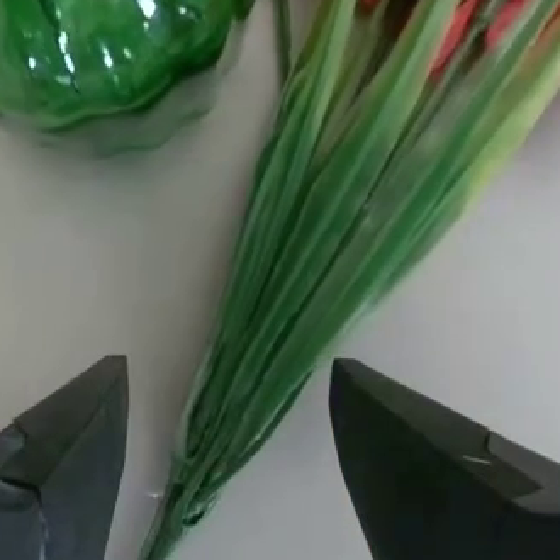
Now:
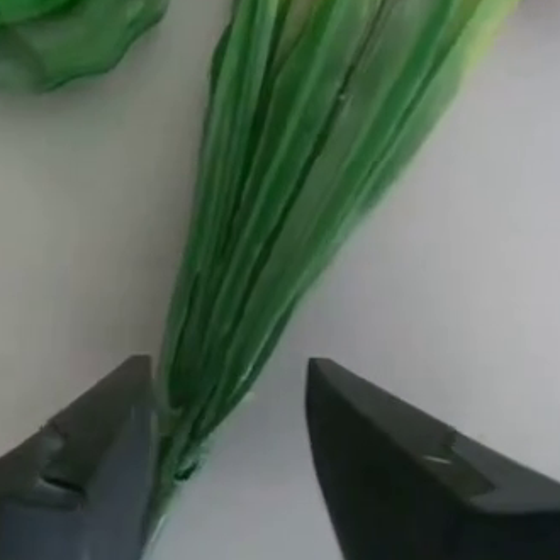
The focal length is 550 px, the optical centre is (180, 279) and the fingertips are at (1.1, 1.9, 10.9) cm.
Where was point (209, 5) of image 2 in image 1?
[253, 112]
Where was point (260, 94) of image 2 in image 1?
[297, 195]
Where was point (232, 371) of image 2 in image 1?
[247, 431]
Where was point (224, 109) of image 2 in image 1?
[265, 204]
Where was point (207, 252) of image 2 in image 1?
[237, 319]
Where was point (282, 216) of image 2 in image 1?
[306, 300]
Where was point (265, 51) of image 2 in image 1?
[305, 162]
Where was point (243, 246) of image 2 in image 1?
[269, 322]
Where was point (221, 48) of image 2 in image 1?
[266, 153]
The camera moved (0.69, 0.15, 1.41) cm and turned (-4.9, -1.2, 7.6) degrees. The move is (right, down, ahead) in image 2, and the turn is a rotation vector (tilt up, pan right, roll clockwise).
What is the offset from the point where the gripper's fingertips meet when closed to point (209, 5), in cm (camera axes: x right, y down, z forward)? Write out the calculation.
Same point in image 1: (253, 112)
Lens distortion: small
Without the rotation = (253, 112) rotated by (4.9, 1.2, -7.6) degrees = (240, 49)
Shift in y = 49 - 5 = 44 px
Pixels from centre = 49 - 279 = -230 px
Depth = (focal length × move down - pixels from centre × move ahead) / shift = (550 × 0.15 - (-230) × 1.41) / 44 = (82.5 - (-324.3)) / 44 = 406.8 / 44 = 9.2 cm
Right of the camera = (x - centre x) × depth / focal length = (209 - 180) × 9.2 / 550 = 0.5 cm
Down from the camera = (y - centre y) × depth / focal length = (5 - 279) × 9.2 / 550 = -4.6 cm
Offset = (right, down, depth) - fingertips = (0.5, -4.6, 9.2) - (1.1, 1.9, 10.9) = (-0.6, -6.5, -1.7) cm
Would closing now pinch that exact spot? no
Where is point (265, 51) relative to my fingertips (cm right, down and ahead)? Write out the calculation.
Same point in image 1: (305, 162)
Lens distortion: small
Without the rotation = (305, 162) rotated by (4.9, 1.2, -7.6) degrees = (300, 94)
Shift in y = 94 - 51 = 43 px
Pixels from centre = 94 - 279 = -185 px
Depth = (focal length × move down - pixels from centre × move ahead) / shift = (550 × 0.15 - (-185) × 1.41) / 43 = (82.5 - (-260.85)) / 43 = 343.35 / 43 = 8.0 cm
Right of the camera = (x - centre x) × depth / focal length = (265 - 180) × 8.0 / 550 = 1.2 cm
Down from the camera = (y - centre y) × depth / focal length = (51 - 279) × 8.0 / 550 = -3.3 cm
Offset = (right, down, depth) - fingertips = (1.2, -3.3, 8.0) - (1.1, 1.9, 10.9) = (0.1, -5.2, -2.9) cm
Would closing now pinch that exact spot? no
